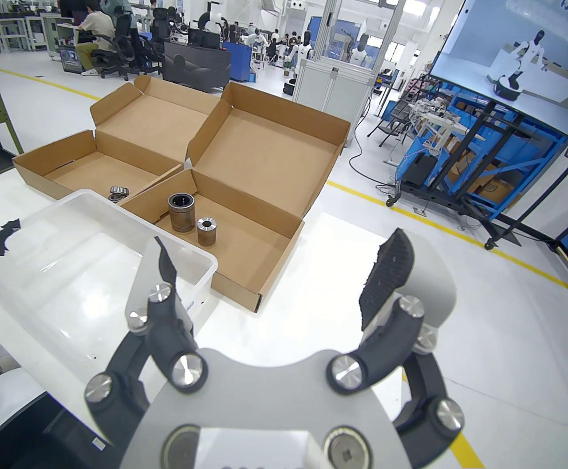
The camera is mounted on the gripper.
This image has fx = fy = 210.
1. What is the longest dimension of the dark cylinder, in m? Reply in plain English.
0.084 m, roughly.
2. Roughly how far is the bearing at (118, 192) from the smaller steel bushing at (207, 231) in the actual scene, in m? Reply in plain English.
Straight line: 0.246 m.
